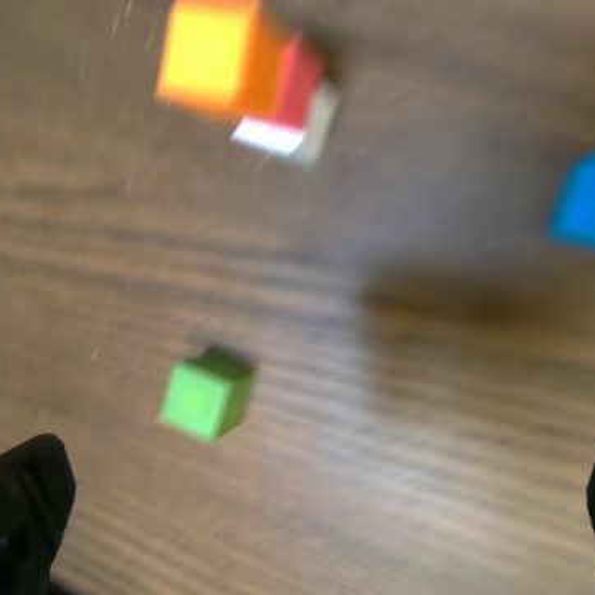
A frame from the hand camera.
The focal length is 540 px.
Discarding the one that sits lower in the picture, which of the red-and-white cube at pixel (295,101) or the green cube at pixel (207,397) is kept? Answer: the red-and-white cube
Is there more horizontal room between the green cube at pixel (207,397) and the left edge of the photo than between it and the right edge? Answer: no
